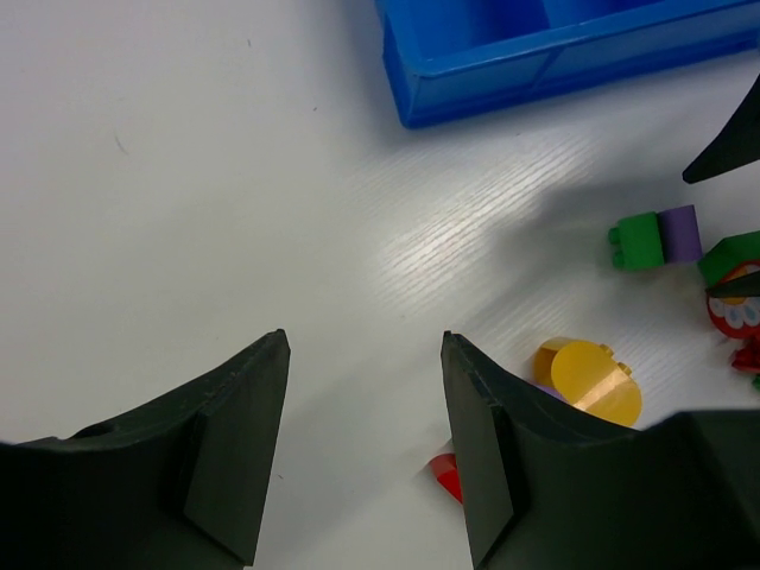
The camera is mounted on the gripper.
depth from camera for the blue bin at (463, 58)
~233 mm

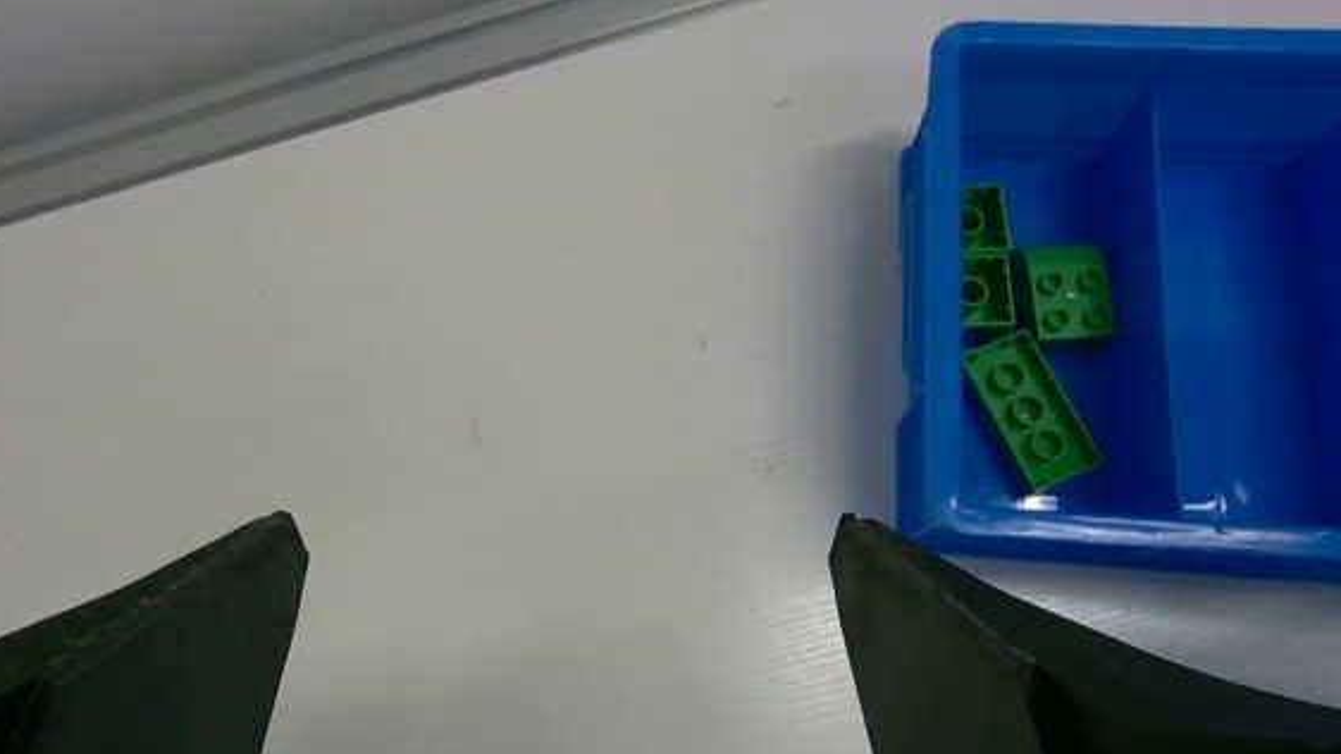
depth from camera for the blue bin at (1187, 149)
~406 mm

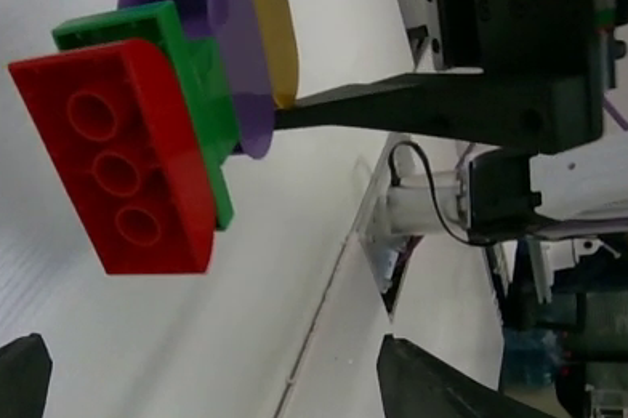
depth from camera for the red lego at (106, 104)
~143 mm

